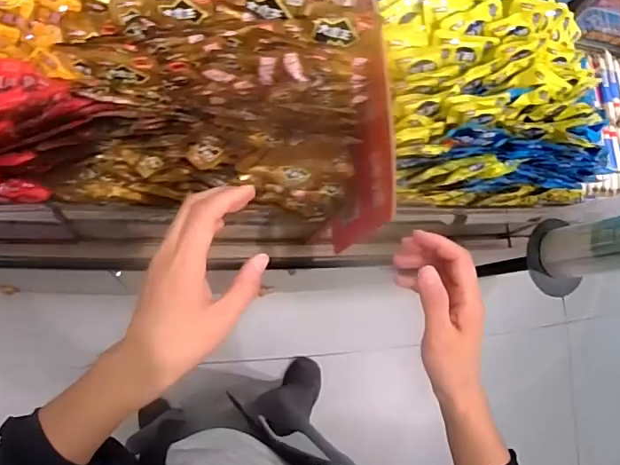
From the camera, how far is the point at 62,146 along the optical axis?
1.410 feet

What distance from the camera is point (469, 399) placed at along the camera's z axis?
378 millimetres

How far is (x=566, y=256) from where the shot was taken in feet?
1.84

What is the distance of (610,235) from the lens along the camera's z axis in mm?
488

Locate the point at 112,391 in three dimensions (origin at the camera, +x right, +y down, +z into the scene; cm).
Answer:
(-12.9, 10.3, 32.8)

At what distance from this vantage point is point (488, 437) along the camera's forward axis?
0.38 meters

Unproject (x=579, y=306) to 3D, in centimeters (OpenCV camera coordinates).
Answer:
(81.2, 23.8, 151.2)

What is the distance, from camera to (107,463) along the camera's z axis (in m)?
0.38

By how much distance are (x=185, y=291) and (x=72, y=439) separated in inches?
5.02

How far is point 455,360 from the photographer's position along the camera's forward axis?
1.223ft

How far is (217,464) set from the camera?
0.48 m

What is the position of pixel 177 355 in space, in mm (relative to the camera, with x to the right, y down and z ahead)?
(-84, 77, 331)

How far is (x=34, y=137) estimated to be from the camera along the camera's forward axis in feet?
1.39
